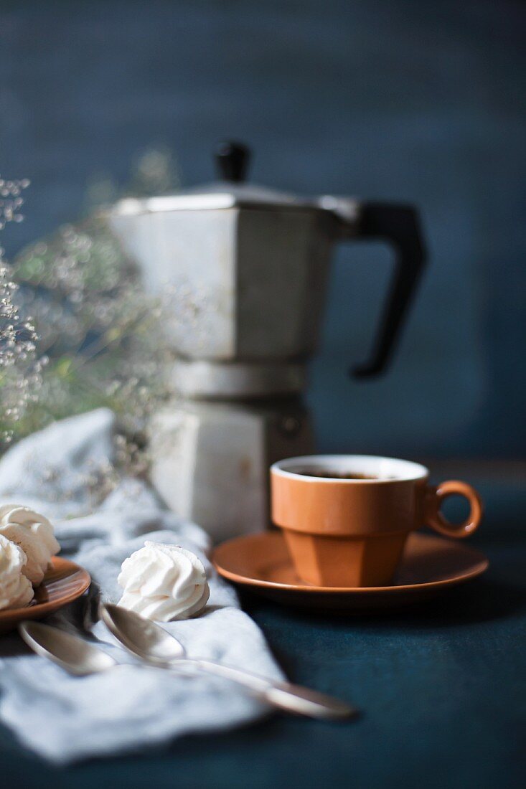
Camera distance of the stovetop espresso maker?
approximately 615 mm
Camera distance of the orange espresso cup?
approximately 517 mm
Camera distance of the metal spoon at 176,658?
approximately 451 mm
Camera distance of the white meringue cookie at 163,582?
approximately 491 mm
